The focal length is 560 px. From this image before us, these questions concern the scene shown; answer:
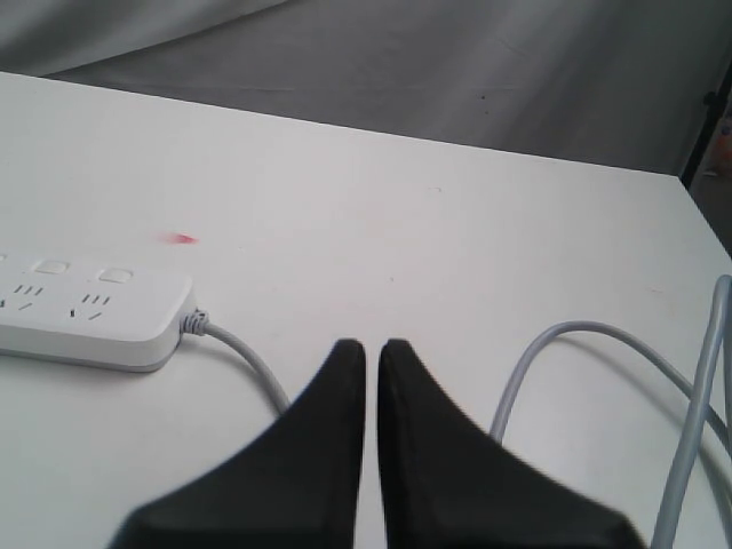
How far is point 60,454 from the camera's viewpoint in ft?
0.969

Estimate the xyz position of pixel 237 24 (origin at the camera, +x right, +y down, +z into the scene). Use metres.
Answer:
(-0.262, -0.465, 1.163)

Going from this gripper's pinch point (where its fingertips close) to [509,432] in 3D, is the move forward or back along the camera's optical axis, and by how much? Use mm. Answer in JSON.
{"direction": "forward", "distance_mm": 218}

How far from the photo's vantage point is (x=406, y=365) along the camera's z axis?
0.341 feet

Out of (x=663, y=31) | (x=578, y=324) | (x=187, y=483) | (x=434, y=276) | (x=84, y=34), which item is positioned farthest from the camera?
(x=84, y=34)

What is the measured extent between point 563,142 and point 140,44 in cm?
93.2

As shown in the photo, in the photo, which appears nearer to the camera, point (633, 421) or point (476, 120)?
point (633, 421)

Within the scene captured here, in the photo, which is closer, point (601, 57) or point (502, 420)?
point (502, 420)

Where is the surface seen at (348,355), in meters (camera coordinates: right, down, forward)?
(-0.003, 0.020, 0.108)

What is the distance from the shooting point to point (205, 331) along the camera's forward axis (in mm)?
363

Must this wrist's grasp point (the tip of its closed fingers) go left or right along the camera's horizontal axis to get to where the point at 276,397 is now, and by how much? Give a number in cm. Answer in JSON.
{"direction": "left", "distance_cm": 5.5}

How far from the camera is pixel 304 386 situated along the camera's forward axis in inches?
13.78

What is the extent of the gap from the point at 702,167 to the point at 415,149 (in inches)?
32.29

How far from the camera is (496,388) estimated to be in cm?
36.5

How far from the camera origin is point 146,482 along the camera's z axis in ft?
0.943

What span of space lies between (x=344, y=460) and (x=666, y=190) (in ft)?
2.212

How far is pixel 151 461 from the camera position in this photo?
0.297 meters

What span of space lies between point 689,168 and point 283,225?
104.2 cm

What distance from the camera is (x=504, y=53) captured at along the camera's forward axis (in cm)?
115.0

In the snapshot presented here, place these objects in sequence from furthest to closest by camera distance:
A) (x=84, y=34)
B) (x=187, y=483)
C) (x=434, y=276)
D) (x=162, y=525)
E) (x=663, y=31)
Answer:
(x=84, y=34) → (x=663, y=31) → (x=434, y=276) → (x=187, y=483) → (x=162, y=525)

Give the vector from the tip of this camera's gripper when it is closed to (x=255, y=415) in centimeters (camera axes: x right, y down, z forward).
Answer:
(-6.5, 6.1, 20.7)

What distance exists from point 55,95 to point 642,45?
1032 millimetres

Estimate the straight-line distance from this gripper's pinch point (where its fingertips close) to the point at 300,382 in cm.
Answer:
24.1

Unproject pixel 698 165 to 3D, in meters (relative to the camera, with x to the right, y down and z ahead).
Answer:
(0.688, -0.179, 1.177)

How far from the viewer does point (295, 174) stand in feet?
1.918

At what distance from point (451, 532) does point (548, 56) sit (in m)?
1.225

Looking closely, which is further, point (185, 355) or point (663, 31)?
point (663, 31)
